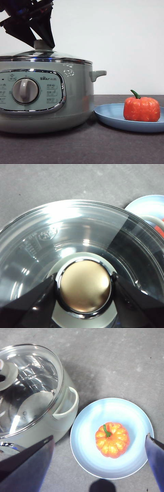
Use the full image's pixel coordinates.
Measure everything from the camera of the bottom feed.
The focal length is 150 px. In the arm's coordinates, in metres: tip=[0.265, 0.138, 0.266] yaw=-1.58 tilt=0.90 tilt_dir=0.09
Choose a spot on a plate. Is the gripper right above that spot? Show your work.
Plate: at (131, 417)
Spot straight below the gripper: (111, 475)
Gap right in the image ≈ 0.058 m
Gap up in the image ≈ 0.139 m
Image right, in the arm's axes = (cos(yaw), sin(yaw)) = (cos(-1.58), sin(-1.58)) = (-0.009, -1.000)
Image up, in the arm's axes = (-sin(yaw), cos(yaw)) = (1.000, -0.009)
Move = gap right × image right + gap up × image up = 0.058 × (-0.009, -1.000) + 0.139 × (1.000, -0.009) = (0.138, -0.059) m
Goal = tip + move = (0.265, 0.138) + (0.138, -0.059) = (0.403, 0.079) m
Length of the move = √(0.138² + (-0.059)²) = 0.150 m
Lined up (within 0.02 m)? 0.150 ≥ 0.02, so no
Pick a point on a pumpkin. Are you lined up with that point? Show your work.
Pumpkin: at (112, 439)
Spot straight below the gripper: (111, 475)
Gap right in the image ≈ 0.005 m
Gap up in the image ≈ 0.064 m
Image right, in the arm's axes = (cos(yaw), sin(yaw)) = (cos(-1.58), sin(-1.58)) = (-0.009, -1.000)
Image up, in the arm's axes = (-sin(yaw), cos(yaw)) = (1.000, -0.009)
Move = gap right × image right + gap up × image up = 0.005 × (-0.009, -1.000) + 0.064 × (1.000, -0.009) = (0.064, -0.006) m
Goal = tip + move = (0.265, 0.138) + (0.064, -0.006) = (0.329, 0.132) m
Length of the move = √(0.064² + (-0.006)²) = 0.064 m
Lined up (within 0.02 m)? 0.064 ≥ 0.02, so no
